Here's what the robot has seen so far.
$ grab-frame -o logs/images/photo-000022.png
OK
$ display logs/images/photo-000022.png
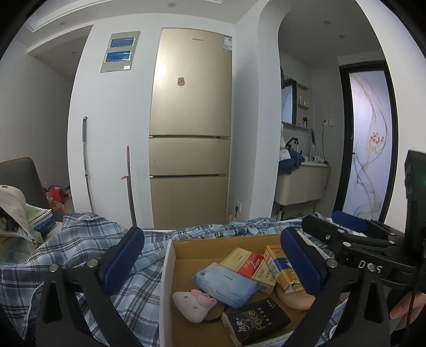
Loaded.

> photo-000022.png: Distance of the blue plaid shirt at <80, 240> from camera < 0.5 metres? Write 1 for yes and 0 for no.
1
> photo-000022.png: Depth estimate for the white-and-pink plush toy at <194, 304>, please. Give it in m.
0.141 metres
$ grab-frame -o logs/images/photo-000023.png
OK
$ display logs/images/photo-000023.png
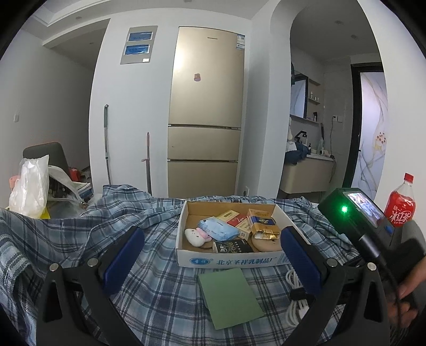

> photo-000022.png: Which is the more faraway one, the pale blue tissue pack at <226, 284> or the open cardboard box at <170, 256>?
the open cardboard box
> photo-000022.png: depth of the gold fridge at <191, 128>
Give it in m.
0.972 metres
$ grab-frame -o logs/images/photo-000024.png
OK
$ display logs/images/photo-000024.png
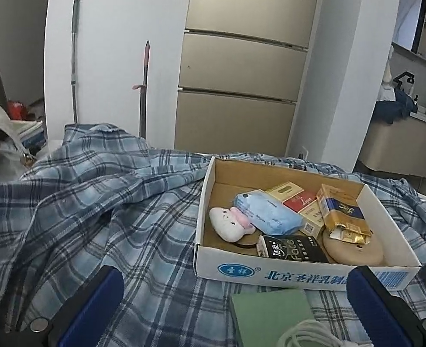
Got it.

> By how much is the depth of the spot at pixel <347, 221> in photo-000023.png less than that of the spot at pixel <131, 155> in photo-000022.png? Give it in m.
1.245 metres
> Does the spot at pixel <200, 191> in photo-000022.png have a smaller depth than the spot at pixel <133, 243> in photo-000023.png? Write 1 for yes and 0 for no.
0
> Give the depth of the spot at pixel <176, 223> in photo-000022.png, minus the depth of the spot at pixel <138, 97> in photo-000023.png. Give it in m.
-0.277 metres
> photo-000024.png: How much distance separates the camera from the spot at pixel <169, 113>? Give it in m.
1.635 metres
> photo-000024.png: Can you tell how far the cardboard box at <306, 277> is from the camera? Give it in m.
0.218 metres
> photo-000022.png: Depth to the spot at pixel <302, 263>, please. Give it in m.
0.074 metres
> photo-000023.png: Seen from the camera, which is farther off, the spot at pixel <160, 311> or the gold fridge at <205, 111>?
the gold fridge at <205, 111>
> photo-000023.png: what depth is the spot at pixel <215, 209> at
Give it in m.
0.407 metres
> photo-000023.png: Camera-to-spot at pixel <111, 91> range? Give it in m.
1.261 metres
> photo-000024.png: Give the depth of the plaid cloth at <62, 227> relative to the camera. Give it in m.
0.233 metres
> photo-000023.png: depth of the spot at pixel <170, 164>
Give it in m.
1.142 metres
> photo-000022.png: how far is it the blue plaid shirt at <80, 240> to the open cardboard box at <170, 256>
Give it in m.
0.178 metres
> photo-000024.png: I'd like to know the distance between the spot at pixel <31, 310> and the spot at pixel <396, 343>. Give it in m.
0.231 metres
